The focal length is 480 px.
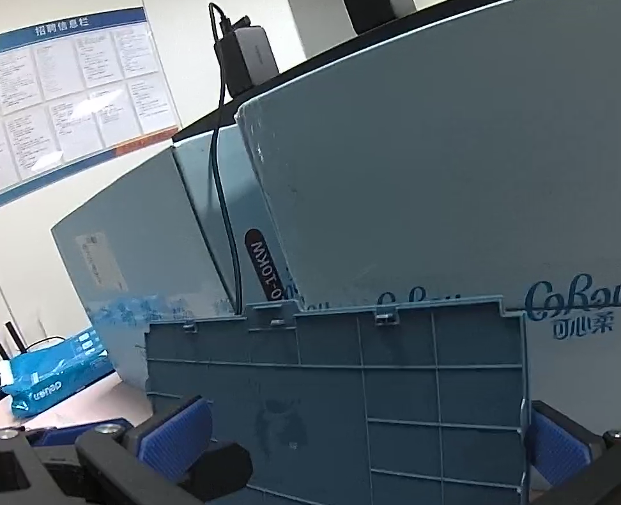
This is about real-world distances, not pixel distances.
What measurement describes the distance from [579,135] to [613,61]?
3.6 cm

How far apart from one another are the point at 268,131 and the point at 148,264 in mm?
231

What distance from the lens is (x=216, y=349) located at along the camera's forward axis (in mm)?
218

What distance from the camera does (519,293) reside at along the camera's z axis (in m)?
0.211

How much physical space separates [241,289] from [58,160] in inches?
79.63

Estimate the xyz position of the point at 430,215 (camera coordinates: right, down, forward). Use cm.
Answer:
(5.8, -1.9, 22.6)

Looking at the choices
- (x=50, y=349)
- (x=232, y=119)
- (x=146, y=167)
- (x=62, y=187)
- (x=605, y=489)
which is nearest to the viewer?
(x=605, y=489)

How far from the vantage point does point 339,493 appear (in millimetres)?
168

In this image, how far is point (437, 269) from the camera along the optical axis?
23.5 cm

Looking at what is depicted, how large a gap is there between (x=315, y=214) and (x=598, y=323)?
0.163 metres

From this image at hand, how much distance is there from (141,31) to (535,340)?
8.703ft

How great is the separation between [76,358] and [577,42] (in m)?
0.892

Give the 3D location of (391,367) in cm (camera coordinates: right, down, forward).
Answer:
(2.7, 3.9, 15.6)

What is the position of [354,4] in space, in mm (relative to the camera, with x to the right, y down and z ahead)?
(29, -190, 328)

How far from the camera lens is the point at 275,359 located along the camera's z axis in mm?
193

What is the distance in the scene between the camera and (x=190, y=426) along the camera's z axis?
0.116m

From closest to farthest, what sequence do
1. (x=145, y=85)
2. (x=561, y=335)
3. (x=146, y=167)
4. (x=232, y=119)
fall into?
(x=561, y=335), (x=146, y=167), (x=232, y=119), (x=145, y=85)

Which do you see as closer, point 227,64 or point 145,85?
point 227,64

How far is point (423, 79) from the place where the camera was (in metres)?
0.203

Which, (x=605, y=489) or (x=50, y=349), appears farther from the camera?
(x=50, y=349)

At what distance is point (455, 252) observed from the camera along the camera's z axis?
225mm

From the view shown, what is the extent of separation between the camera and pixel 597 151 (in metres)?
0.166

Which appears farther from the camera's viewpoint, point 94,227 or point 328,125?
point 94,227
